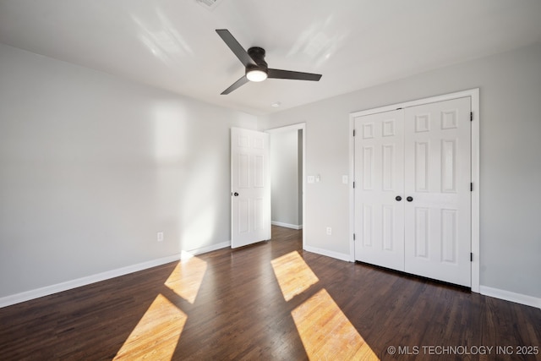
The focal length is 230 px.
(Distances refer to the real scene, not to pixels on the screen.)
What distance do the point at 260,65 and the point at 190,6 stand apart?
0.70 m

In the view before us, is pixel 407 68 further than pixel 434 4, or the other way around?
pixel 407 68

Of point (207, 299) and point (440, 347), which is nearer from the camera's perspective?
point (440, 347)

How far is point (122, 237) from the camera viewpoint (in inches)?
119

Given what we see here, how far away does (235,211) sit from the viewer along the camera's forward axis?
4.16m

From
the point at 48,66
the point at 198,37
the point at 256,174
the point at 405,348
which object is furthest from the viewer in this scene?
the point at 256,174

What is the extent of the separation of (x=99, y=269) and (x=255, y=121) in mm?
3525

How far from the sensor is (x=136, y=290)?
103 inches

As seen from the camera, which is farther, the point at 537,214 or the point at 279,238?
the point at 279,238

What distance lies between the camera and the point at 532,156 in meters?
2.26

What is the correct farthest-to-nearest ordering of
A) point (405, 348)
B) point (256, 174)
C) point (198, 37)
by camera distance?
point (256, 174) > point (198, 37) > point (405, 348)

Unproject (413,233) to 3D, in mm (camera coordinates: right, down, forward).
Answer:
(1812, 674, 2941)

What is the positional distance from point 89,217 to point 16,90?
1.46 metres

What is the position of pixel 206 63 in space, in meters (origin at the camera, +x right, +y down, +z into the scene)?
(-0.72, -1.31, 2.61)

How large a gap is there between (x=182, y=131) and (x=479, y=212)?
13.0 ft

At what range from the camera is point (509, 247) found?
2373mm

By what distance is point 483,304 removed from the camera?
2.29 m

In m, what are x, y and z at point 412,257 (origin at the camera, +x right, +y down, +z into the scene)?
(1.80, 0.97, 2.95)

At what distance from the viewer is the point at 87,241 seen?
274 cm

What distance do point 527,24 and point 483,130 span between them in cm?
96

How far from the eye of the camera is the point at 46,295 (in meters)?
2.48

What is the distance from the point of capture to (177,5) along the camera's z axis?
1755 mm

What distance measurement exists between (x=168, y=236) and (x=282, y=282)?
6.05 ft
